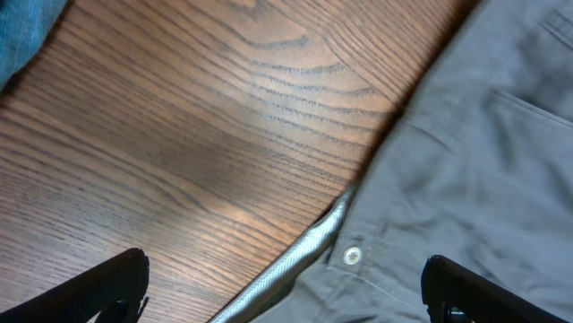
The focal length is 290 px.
- If a pan meant to centre the grey shorts at (464, 196) went the right way but far too far, which edge of the view would the grey shorts at (464, 196) drift toward, right or left?
- left
- Would a sideways shift to the camera's left take the gripper away from or toward the blue denim at (29, 16)?
- toward
